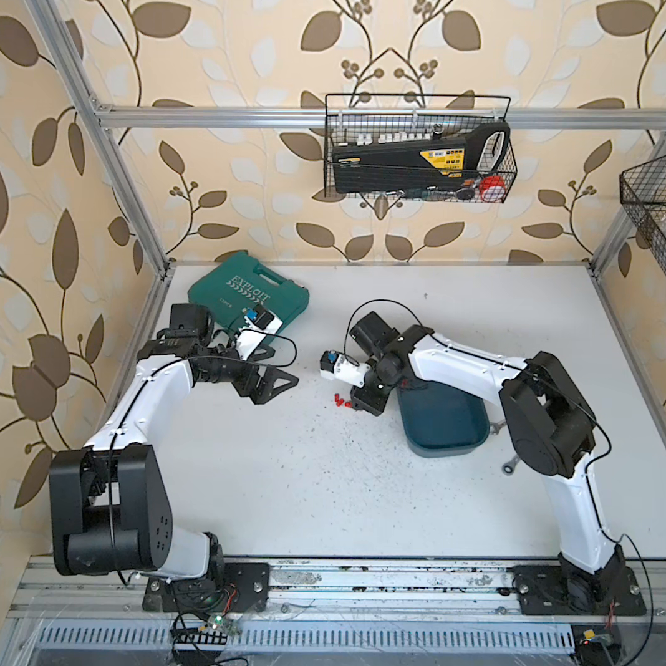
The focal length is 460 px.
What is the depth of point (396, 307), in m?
0.821
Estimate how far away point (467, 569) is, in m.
0.786
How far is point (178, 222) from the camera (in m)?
1.169
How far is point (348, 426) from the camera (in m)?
0.941
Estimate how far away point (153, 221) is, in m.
1.170
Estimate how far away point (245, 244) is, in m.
1.210
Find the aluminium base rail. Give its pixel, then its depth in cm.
(306, 590), 76.7 cm
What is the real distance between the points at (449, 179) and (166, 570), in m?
0.757
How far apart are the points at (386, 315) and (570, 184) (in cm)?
60.7
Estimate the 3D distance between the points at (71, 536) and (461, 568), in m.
0.616
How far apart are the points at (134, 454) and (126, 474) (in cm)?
3.5
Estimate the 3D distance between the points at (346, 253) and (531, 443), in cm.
79.7
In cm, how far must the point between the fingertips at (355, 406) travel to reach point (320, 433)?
8.9
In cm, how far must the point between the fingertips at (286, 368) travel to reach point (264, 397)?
10.2
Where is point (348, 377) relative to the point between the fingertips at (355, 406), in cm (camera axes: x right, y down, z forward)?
-1.2, -7.3, -8.6
